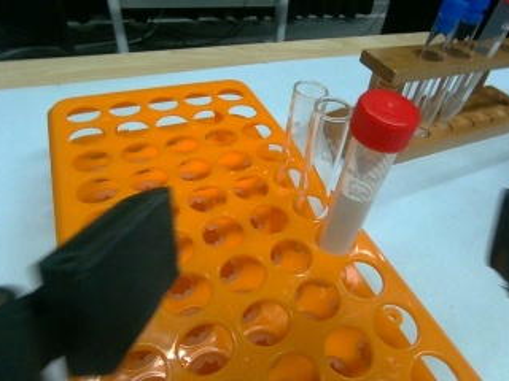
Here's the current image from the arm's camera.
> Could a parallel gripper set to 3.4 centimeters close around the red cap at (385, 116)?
Yes
